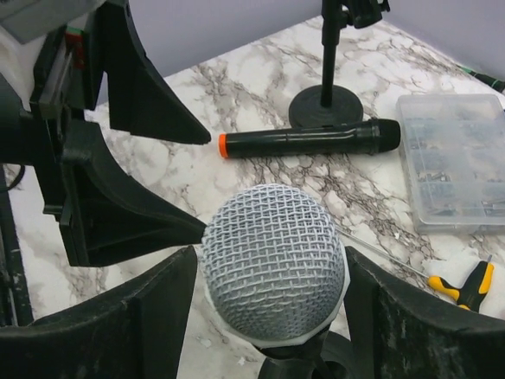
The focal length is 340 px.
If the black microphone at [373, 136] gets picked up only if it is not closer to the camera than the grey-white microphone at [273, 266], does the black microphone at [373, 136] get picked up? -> yes
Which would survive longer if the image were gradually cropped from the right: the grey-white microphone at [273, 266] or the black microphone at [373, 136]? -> the grey-white microphone
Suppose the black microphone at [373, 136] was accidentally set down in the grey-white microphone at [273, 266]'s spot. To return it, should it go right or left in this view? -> right
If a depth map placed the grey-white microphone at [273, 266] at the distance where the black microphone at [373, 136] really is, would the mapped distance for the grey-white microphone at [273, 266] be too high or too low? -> too high
